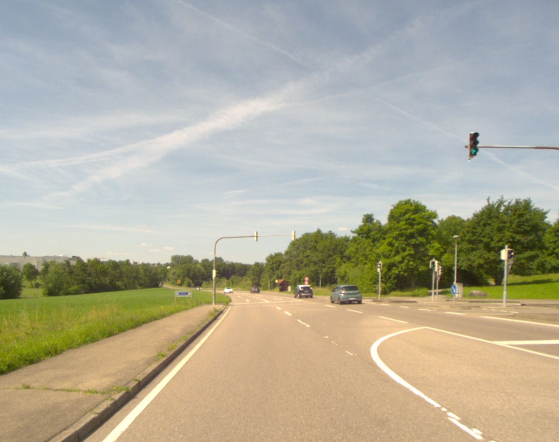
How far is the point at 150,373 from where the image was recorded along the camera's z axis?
6.44m

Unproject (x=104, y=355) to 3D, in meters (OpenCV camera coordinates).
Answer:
(-3.97, 3.02, 7.97)

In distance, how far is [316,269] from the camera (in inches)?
2978

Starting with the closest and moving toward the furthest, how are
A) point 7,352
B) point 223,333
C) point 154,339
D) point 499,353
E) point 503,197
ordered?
point 7,352 → point 499,353 → point 154,339 → point 223,333 → point 503,197

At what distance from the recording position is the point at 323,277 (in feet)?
231

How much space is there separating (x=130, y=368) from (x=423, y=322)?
12.1 metres

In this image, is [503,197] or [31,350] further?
[503,197]

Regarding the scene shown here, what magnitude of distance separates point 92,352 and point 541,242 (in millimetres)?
61763

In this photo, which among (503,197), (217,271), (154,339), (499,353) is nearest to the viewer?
(499,353)

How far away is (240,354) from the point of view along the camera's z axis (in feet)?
29.3

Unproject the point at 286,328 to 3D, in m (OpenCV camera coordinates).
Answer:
(0.25, 4.14, 14.18)

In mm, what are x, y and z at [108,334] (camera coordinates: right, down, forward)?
(-5065, 3337, 10508)

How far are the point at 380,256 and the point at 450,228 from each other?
615 inches

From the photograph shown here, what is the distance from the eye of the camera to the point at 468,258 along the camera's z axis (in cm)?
5634

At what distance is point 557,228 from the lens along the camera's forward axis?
65.5 metres

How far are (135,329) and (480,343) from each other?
1087 centimetres

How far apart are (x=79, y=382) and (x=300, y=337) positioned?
734 cm

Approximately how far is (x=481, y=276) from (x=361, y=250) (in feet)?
69.8

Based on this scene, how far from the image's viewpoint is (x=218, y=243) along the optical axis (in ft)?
111

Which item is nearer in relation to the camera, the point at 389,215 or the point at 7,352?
the point at 7,352

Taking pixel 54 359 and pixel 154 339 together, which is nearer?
pixel 54 359

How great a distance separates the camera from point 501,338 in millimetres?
10544

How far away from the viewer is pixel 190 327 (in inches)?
554
